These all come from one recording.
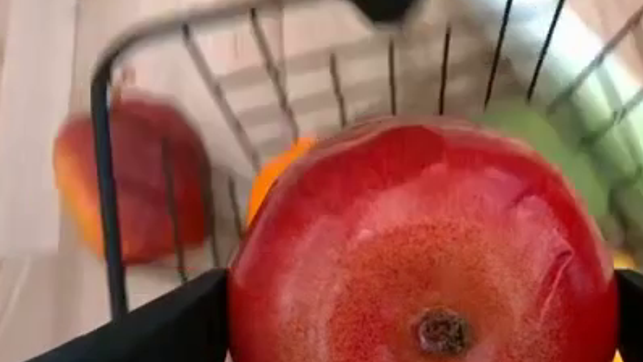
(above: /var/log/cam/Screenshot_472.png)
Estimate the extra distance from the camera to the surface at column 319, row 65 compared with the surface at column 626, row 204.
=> roughly 105 millimetres
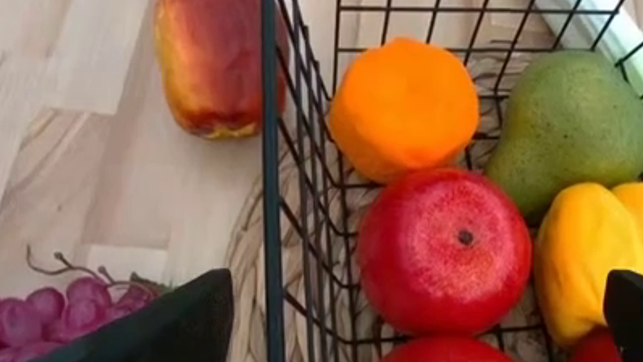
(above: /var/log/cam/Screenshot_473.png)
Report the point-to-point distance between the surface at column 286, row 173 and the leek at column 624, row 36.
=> roughly 214 millimetres
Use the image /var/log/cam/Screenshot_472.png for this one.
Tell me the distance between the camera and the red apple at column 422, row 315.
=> roughly 74 millimetres
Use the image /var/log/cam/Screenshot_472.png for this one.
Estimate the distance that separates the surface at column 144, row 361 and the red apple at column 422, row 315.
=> roughly 39 millimetres
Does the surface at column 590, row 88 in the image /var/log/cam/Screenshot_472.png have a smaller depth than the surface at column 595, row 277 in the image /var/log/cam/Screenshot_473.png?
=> no
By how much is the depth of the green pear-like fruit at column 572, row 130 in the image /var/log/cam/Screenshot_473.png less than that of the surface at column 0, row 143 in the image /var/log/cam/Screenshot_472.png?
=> 104 millimetres
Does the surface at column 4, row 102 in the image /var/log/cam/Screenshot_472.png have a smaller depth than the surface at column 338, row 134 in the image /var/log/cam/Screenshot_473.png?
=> no
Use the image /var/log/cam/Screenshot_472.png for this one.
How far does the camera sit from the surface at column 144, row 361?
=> roughly 74 millimetres
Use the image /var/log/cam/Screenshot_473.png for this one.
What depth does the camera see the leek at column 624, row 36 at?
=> roughly 293 millimetres
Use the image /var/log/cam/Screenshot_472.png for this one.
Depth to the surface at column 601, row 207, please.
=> roughly 218 millimetres
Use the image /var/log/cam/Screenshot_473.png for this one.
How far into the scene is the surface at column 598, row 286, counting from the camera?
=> roughly 209 millimetres
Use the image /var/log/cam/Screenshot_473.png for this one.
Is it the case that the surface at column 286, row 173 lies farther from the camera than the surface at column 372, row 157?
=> yes
